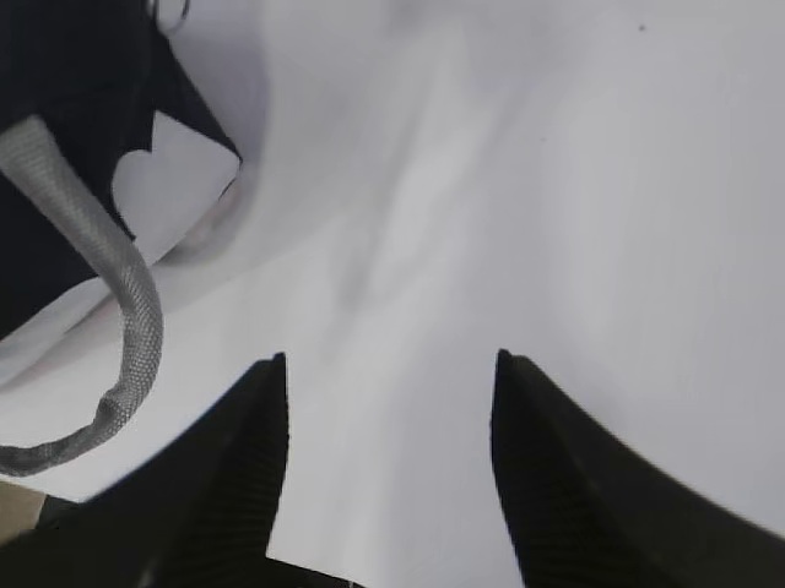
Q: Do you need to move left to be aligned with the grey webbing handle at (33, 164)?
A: yes
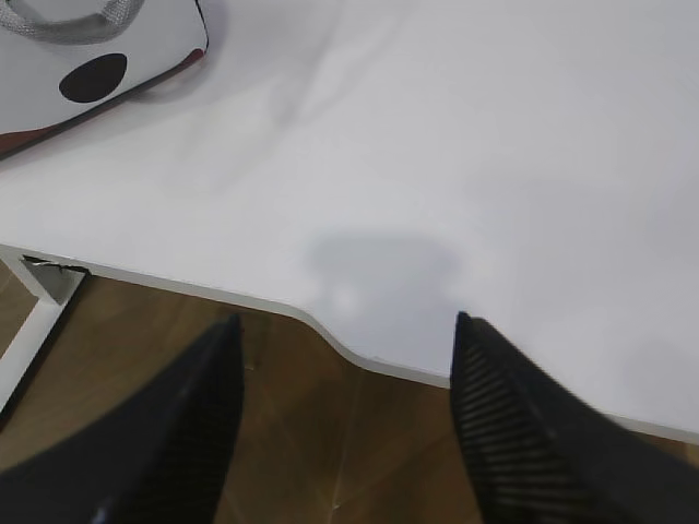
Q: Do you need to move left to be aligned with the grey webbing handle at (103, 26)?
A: yes
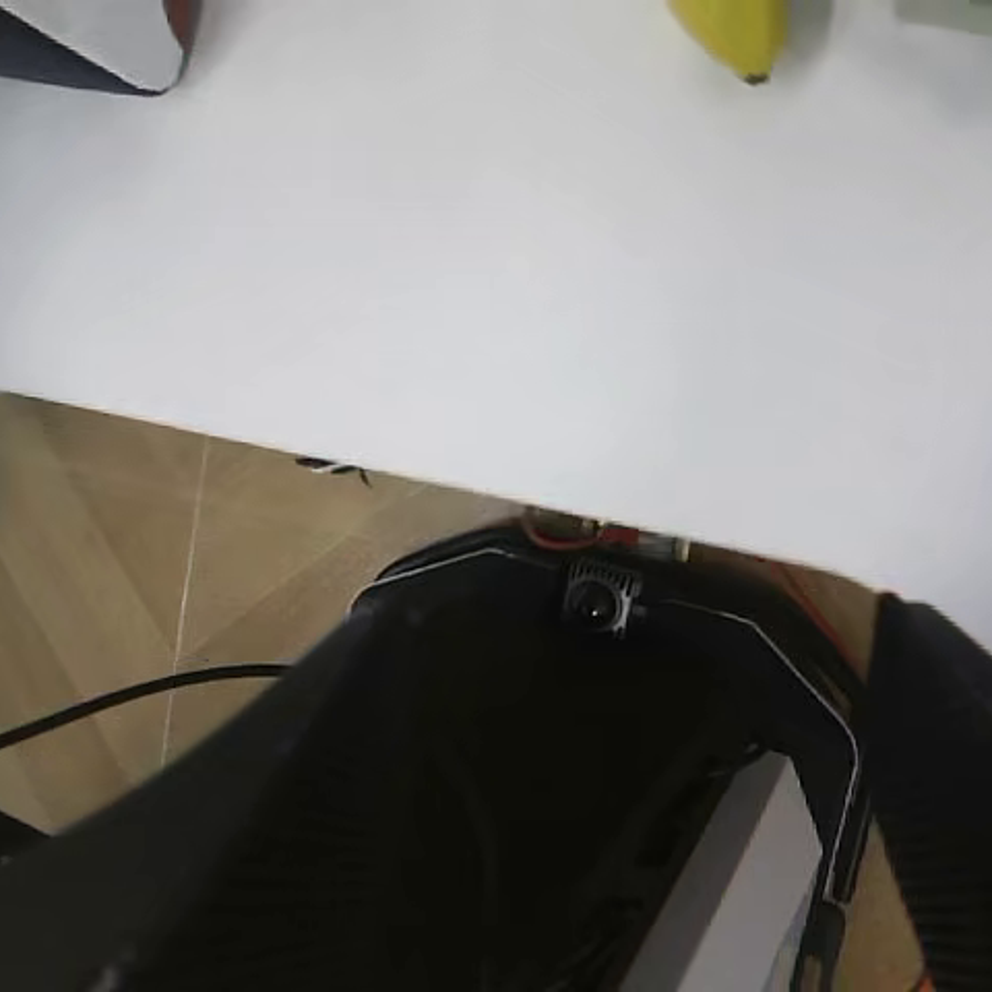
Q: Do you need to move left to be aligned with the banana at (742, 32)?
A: no
